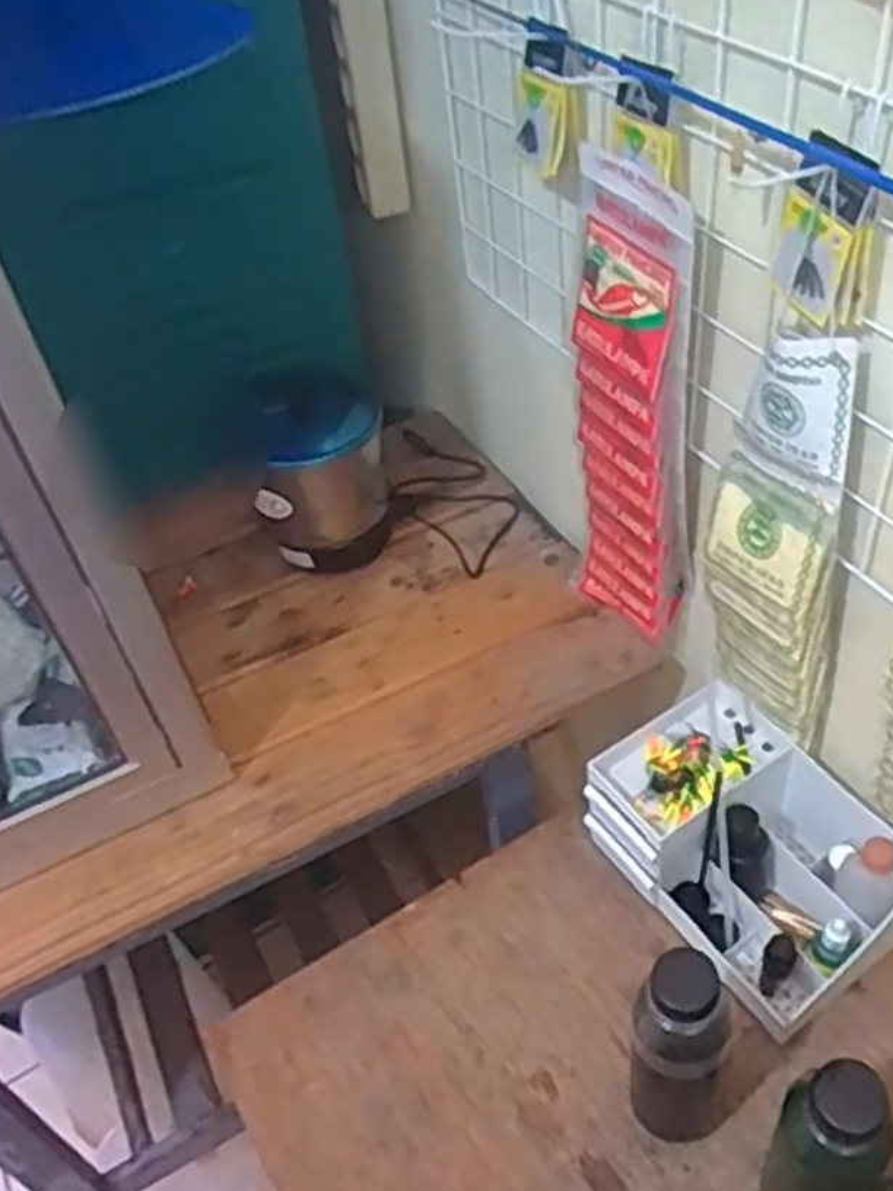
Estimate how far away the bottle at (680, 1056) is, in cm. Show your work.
Edge pixels: (685, 945), (678, 1142)
Real size ~ 12.7 cm
Apparent size = sqrt((685 - 678)**2 + (1142 - 945)**2) = 197 px
Focal length ~ 1050 px
Depth = focal length * real size / apparent size = 1050 * 12.7 / 197 = 67.7 cm
